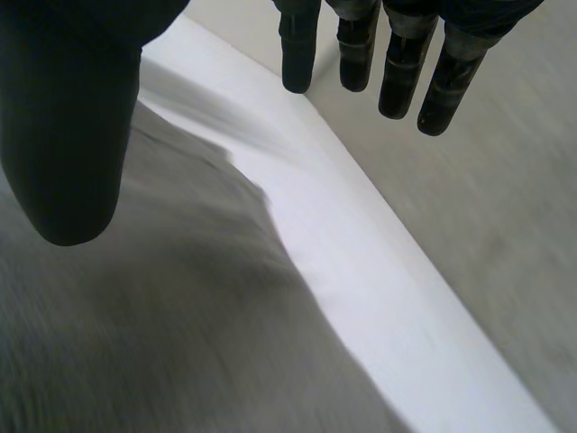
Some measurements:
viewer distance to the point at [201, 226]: 0.27 metres.
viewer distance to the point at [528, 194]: 0.59 metres.
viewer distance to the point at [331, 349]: 0.28 metres.
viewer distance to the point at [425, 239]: 0.69 metres.
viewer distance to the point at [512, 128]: 0.62 metres.
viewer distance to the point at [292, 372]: 0.24 metres.
